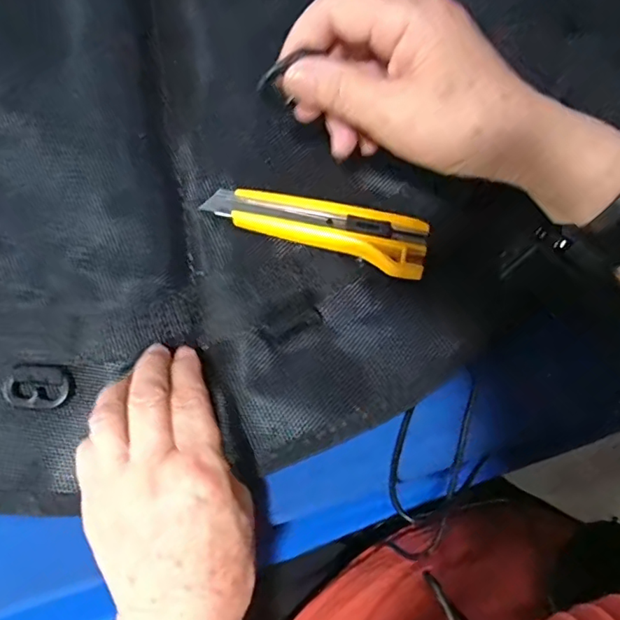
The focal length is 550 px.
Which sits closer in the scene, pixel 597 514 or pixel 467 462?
pixel 467 462

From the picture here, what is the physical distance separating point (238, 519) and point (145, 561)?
0.05 metres

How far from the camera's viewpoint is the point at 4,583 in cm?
56.5

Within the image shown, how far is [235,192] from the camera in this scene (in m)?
0.36

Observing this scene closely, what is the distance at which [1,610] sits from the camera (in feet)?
1.81

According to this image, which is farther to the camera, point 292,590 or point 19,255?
point 292,590

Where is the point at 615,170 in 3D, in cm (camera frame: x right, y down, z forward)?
(14.7, -6.7, 26.4)

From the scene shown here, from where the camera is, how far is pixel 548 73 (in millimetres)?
578

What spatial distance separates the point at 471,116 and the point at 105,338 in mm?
247

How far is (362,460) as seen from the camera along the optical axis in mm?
345

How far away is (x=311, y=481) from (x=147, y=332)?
140 mm

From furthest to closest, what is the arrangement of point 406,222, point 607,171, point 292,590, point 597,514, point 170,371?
1. point 597,514
2. point 292,590
3. point 406,222
4. point 170,371
5. point 607,171

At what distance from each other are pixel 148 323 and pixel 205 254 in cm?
5.9

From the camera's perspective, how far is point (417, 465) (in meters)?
0.34

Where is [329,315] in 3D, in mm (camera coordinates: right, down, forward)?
(13, 4, 356)

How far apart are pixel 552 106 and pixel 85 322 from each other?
28.9cm

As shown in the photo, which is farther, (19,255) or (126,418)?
(19,255)

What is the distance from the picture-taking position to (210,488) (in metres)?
0.27

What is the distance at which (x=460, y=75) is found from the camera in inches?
9.98

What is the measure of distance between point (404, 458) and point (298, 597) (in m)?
0.14

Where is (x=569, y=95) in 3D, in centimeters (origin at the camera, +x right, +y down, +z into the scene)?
(27.1, -22.3, 57.2)

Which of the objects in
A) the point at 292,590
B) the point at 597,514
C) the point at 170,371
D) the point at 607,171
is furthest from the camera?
the point at 597,514

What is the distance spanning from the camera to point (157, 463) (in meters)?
0.27
